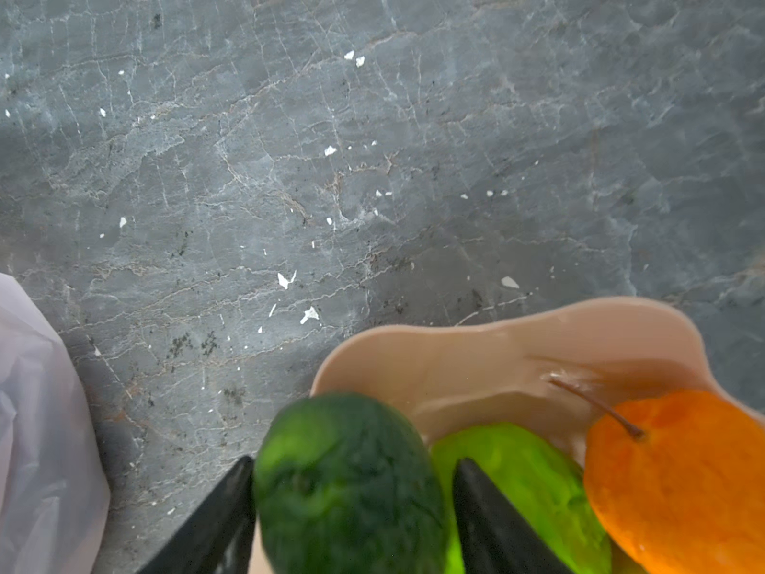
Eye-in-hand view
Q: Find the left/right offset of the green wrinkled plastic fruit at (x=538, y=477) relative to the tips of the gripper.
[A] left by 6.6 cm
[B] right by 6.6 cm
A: B
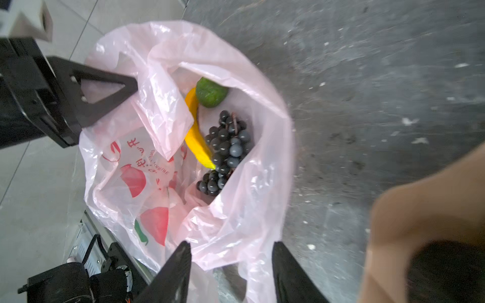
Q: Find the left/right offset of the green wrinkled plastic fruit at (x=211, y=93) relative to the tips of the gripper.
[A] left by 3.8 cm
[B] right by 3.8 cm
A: A
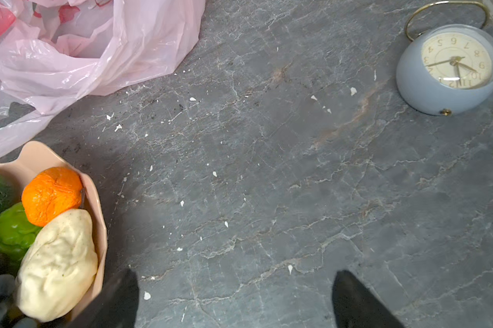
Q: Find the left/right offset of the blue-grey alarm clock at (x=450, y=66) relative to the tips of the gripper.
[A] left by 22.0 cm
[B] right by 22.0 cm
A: B
